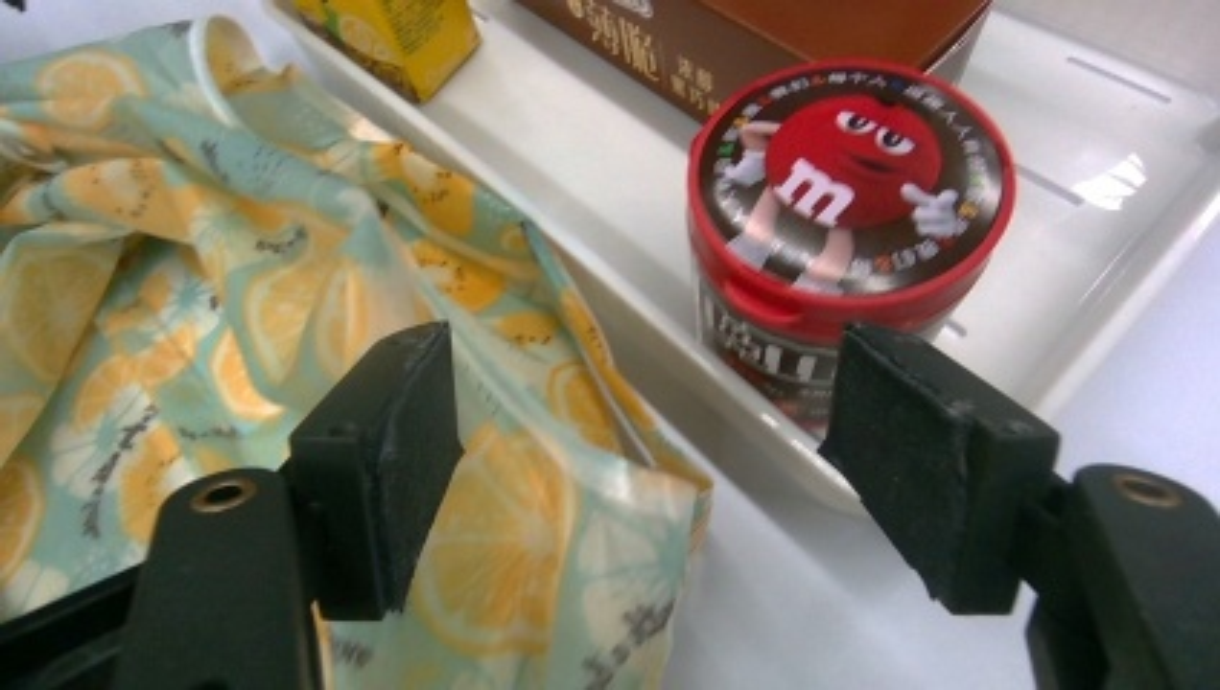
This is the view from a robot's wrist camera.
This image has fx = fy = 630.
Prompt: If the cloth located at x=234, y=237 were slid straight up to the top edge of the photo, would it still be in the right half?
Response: no

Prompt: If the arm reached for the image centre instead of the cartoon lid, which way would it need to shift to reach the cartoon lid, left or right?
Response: right

